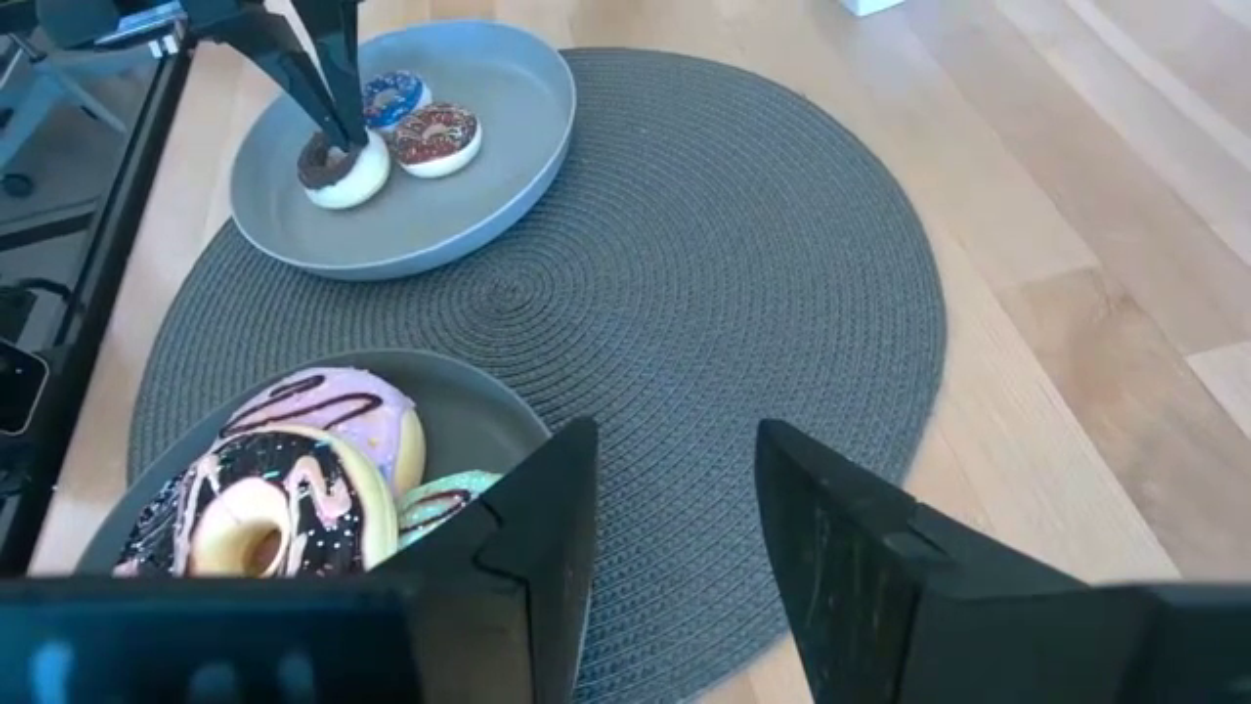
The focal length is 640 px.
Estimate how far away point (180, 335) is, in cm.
31.4
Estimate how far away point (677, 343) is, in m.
0.268
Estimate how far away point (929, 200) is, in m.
0.290
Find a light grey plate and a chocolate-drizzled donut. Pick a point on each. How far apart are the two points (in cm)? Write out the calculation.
Light grey plate: pixel (489, 67), depth ≈ 38.1 cm
Chocolate-drizzled donut: pixel (276, 509), depth ≈ 18.7 cm
Difference in the image plane ≈ 21.9 cm
Depth difference = 38.1 - 18.7 = 19.4 cm
Total distance = sqrt(difference in the image plane^2 + depth difference^2) = sqrt(21.9^2 + 19.4^2) = 29.3 cm
